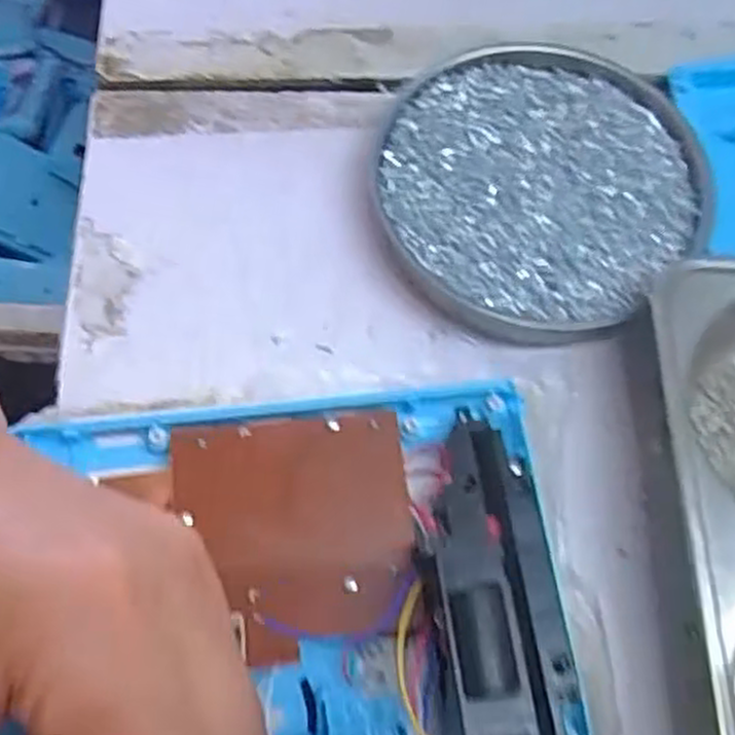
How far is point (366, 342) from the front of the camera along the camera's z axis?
31.9 centimetres

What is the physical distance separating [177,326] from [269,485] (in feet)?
0.314

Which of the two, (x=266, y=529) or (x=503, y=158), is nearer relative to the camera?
(x=266, y=529)

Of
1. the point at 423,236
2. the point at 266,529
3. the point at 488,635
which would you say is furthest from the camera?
the point at 423,236

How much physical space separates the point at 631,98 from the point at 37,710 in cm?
32.3

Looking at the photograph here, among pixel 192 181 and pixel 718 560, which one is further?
pixel 192 181

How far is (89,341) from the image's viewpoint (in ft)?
1.045

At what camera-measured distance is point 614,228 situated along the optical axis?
1.086 ft

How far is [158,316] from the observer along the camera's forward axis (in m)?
0.325

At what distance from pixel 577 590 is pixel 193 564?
140 mm

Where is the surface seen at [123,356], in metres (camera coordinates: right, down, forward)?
(-0.094, -0.004, 0.318)

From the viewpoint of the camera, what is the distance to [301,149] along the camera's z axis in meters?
0.360

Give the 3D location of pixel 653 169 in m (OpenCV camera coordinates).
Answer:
(0.119, -0.083, 0.338)

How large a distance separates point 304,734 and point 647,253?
8.56 inches

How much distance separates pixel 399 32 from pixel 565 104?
86 millimetres

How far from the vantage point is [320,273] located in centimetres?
33.4

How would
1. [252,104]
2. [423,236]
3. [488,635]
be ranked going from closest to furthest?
[488,635]
[423,236]
[252,104]

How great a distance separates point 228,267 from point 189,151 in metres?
0.061

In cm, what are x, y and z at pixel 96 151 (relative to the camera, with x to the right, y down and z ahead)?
(-11.8, -9.4, 35.6)

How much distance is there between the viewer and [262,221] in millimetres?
345

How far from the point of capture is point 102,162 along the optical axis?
1.160 ft

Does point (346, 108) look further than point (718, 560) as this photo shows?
Yes

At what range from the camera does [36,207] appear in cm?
92.8
